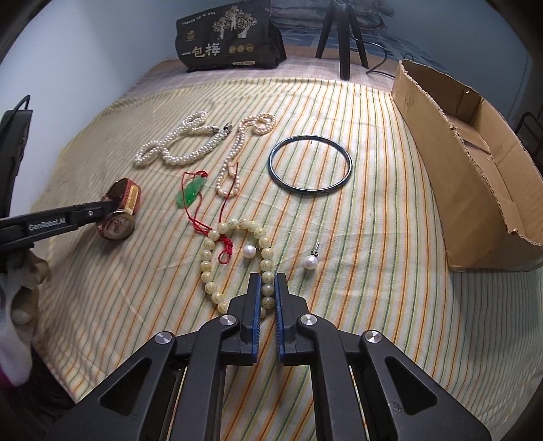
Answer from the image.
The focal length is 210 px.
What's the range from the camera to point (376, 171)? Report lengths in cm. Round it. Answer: It's 15 cm away.
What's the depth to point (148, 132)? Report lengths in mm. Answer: Estimated at 233 mm.
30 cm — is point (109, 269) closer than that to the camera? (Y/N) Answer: Y.
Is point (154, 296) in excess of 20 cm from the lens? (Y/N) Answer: N.
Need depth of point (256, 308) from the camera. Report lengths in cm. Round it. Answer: The camera is 9 cm from point (256, 308).
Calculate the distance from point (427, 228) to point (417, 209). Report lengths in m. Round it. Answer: About 0.02 m, straight-line.
